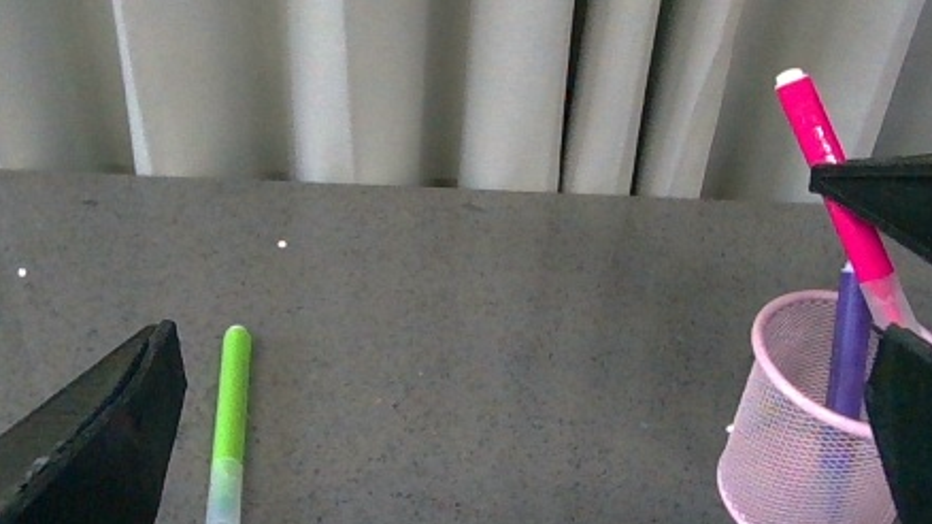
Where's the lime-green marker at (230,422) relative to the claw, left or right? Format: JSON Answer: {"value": "left"}
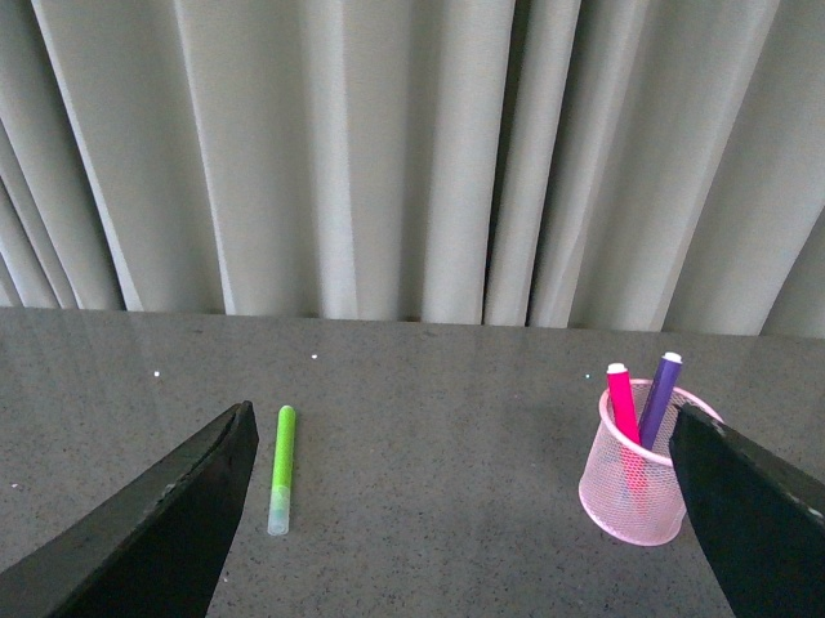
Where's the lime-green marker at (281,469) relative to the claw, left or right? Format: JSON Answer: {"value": "left"}
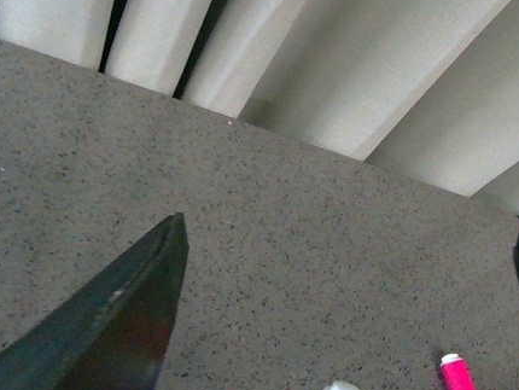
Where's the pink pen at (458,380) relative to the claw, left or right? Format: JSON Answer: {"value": "right"}
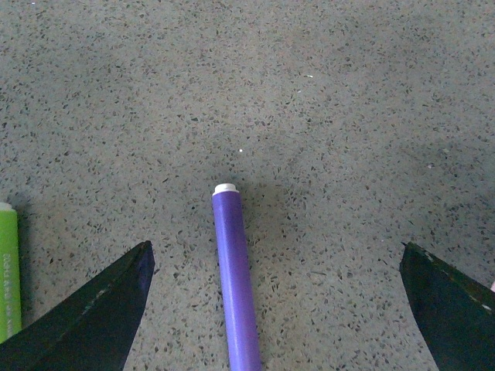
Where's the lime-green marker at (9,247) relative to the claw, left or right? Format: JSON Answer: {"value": "left"}
